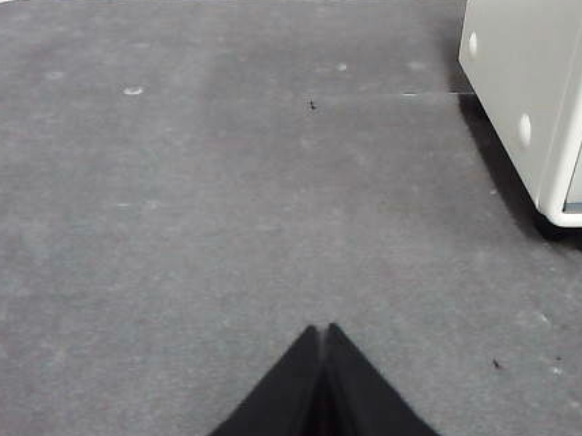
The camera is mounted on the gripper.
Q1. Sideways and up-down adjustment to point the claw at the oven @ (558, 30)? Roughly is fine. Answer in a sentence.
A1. 11 cm to the right and 4 cm up should do it.

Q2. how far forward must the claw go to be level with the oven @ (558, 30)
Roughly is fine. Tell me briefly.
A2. Something like 19 cm.

